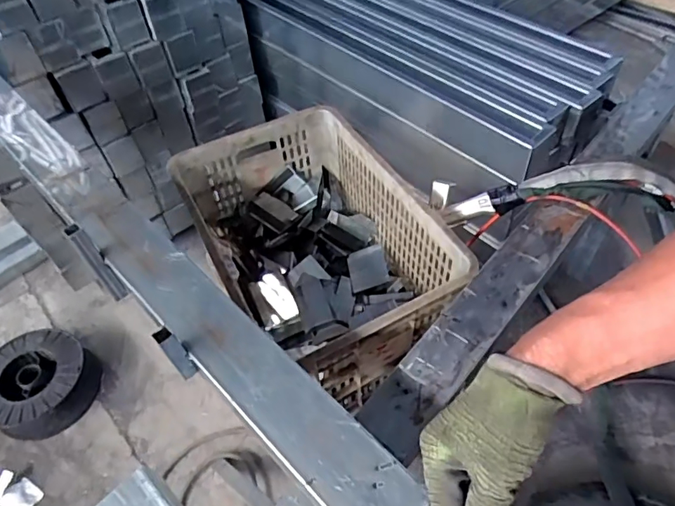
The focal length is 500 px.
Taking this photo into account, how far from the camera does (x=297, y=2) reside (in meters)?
1.28

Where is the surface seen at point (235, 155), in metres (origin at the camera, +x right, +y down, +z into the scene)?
(-0.199, -0.193, 0.998)

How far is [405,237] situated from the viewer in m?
0.94

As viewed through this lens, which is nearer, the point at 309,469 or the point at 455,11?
the point at 309,469

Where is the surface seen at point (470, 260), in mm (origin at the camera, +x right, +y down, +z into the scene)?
(204, 11, 754)

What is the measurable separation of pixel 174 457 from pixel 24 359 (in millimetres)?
455

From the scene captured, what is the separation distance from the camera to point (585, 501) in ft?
3.55

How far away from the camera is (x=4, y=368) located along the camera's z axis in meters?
1.25

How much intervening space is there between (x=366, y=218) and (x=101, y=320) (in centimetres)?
85.8

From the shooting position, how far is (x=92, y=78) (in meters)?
1.18

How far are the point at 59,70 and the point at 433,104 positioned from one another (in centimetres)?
82.4

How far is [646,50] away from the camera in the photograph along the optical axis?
2.31m

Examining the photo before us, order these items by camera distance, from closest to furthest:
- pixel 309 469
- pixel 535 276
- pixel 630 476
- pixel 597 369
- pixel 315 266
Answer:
1. pixel 597 369
2. pixel 309 469
3. pixel 535 276
4. pixel 315 266
5. pixel 630 476

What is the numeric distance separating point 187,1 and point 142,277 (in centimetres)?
79.4

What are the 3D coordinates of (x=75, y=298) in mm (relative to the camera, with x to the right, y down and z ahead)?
(-756, 133, 1497)

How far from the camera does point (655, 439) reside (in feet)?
3.86

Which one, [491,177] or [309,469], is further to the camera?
[491,177]

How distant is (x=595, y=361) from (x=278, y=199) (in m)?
0.82

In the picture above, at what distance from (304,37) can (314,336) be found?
750 millimetres

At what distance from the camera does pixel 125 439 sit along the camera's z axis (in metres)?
1.25

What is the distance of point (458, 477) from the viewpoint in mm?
359

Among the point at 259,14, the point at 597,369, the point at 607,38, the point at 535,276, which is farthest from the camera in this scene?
the point at 607,38

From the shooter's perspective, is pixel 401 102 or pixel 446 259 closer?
pixel 446 259
